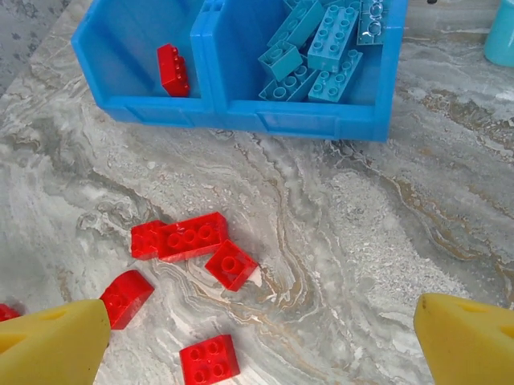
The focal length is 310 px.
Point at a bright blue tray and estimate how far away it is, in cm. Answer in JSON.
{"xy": [220, 36], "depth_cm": 26.0}
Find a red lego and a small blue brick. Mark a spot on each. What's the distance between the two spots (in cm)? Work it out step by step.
Red lego: pixel (210, 361), depth ≈ 24.6 cm
Small blue brick: pixel (338, 27), depth ≈ 30.2 cm
Offset across the image ≈ 31.6 cm
Depth offset = 30.2 - 24.6 = 5.6 cm
Distance = sqrt(offset across the image^2 + depth offset^2) = sqrt(31.6^2 + 5.6^2) = 32.1 cm
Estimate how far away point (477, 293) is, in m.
0.228
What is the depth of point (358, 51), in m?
0.312
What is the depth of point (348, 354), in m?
0.236
